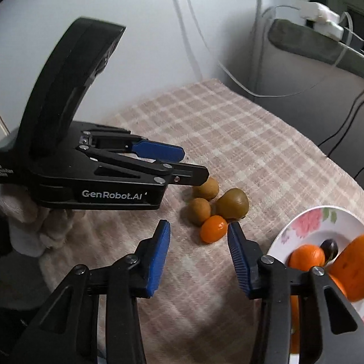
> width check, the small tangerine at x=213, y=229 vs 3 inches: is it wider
no
